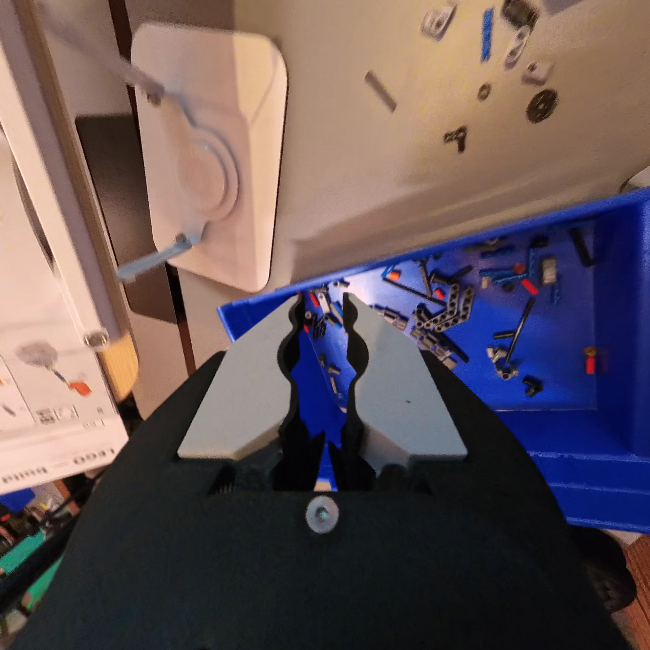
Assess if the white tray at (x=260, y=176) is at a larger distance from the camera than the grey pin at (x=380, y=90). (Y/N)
Y.

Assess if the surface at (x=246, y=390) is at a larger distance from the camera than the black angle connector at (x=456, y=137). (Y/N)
N.

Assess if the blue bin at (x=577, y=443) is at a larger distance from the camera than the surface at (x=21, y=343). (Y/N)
Y.

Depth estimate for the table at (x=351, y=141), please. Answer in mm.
About 231 millimeters.

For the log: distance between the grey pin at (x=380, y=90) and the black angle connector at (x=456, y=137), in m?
About 0.069 meters.

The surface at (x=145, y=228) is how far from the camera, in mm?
About 352 millimeters.

